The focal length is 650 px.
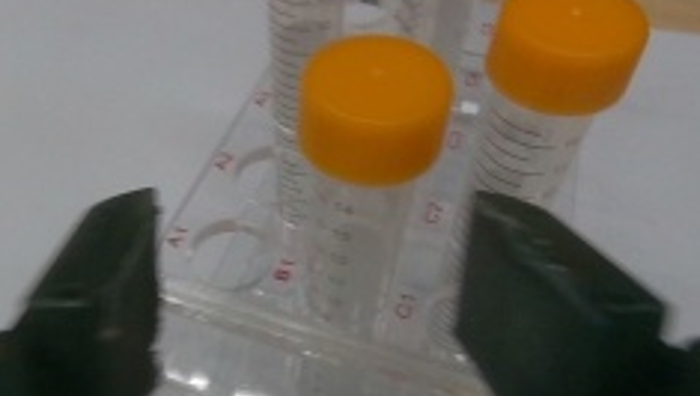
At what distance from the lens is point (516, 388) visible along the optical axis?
8.6cm

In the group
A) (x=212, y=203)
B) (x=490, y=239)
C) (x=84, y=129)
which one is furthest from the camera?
(x=84, y=129)

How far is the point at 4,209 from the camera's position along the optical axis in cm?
22.2

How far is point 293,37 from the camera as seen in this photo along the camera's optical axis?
0.14m

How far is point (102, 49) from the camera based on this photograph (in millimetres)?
291

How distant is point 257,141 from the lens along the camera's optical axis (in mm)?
154

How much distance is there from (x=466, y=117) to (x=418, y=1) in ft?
0.10

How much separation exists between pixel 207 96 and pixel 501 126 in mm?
185

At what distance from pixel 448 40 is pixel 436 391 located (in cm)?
8.8

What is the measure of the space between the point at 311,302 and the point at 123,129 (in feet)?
0.52

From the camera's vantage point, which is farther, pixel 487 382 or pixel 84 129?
pixel 84 129

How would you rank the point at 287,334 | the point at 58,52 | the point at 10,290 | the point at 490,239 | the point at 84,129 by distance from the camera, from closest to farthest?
1. the point at 490,239
2. the point at 287,334
3. the point at 10,290
4. the point at 84,129
5. the point at 58,52

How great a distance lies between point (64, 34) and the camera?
0.30 meters

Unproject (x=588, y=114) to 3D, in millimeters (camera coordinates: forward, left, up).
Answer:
(104, -35, 13)

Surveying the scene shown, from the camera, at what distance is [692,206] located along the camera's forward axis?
0.24 m

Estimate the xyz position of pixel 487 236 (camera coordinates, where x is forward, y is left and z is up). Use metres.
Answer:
(0.091, -0.018, -0.005)

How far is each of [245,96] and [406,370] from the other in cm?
18.6

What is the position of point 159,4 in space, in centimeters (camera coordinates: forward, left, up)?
(31.9, 9.7, 9.8)

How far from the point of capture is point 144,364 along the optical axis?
8.1 centimetres

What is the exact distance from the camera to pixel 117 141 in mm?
250

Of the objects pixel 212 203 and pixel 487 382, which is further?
pixel 212 203

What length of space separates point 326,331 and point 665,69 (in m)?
0.24

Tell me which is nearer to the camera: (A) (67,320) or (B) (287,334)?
(A) (67,320)
